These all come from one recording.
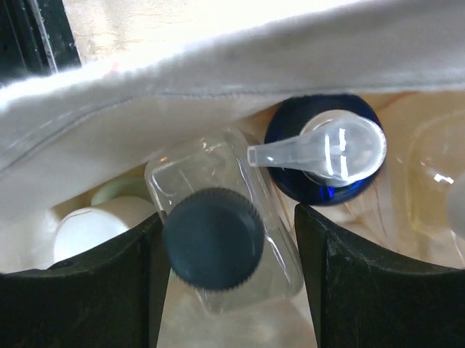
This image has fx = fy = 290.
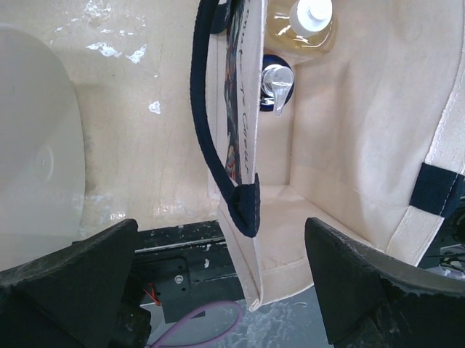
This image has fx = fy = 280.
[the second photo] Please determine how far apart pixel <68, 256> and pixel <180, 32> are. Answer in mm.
roughly 355mm
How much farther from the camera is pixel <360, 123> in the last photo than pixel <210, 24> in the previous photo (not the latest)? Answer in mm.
42mm
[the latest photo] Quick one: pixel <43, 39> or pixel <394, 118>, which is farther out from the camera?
pixel <43, 39>
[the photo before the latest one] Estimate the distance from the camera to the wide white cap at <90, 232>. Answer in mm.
roughly 129mm
